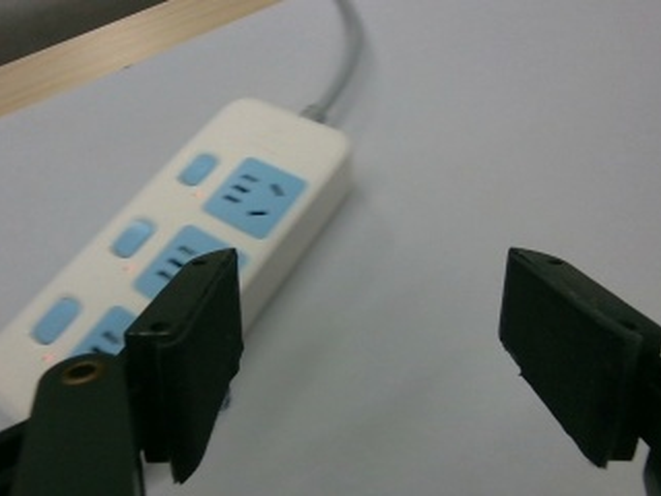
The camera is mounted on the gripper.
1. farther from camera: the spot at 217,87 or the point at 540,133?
The spot at 217,87.
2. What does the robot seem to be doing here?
It seems to be working near a power strip with its gripper open, perhaps about to handle it.
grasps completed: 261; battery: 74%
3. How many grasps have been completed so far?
261 grasps
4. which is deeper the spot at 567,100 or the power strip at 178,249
The spot at 567,100.
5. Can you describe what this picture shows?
A white power strip with light blue sockets and switches lies on a pale surface, with the two dark jaws of a gripper in the foreground.
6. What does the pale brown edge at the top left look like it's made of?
It looks like wood.
